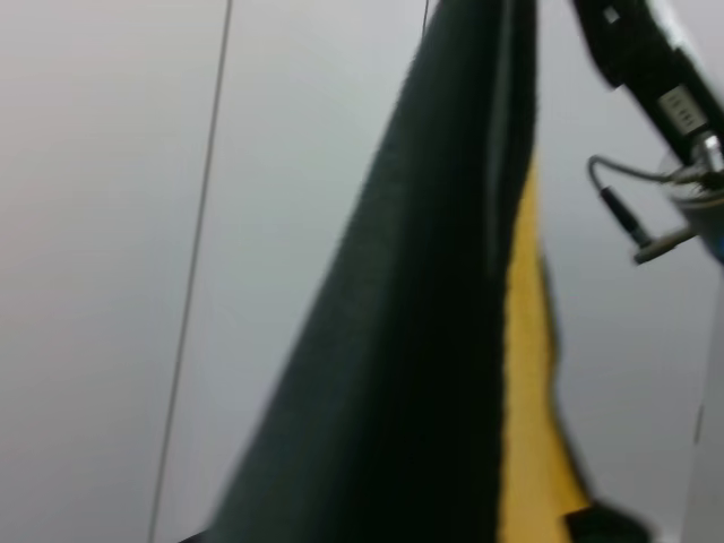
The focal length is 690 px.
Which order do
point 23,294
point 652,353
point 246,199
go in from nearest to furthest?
point 23,294 → point 246,199 → point 652,353

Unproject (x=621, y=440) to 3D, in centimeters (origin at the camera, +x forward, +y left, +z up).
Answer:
(79.3, -30.4, -19.0)

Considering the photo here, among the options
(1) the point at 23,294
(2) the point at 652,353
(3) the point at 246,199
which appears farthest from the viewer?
(2) the point at 652,353

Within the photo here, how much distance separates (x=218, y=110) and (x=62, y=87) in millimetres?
145

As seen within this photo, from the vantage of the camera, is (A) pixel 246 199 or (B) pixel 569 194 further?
(B) pixel 569 194

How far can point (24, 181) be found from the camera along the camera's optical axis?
408 mm

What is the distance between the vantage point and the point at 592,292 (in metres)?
0.794

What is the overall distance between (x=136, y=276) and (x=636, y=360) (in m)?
0.568

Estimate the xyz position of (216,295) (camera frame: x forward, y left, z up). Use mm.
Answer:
(579, 116, -18)

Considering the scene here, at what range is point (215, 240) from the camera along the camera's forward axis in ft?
1.854

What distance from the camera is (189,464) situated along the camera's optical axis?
58.4 centimetres

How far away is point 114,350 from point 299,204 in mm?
240

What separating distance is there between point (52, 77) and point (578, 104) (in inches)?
22.99

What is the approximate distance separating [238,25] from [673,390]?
609mm

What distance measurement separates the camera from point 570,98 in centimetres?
79.3

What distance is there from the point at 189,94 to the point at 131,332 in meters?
0.179

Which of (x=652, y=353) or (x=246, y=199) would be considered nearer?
(x=246, y=199)

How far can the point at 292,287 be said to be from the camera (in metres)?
0.678

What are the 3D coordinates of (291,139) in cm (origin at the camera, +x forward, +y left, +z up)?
(63.2, 5.8, 12.4)

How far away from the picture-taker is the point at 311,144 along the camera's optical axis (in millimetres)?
664

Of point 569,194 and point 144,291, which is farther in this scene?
point 569,194

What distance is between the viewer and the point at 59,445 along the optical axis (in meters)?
0.462

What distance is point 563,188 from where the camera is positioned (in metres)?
0.796
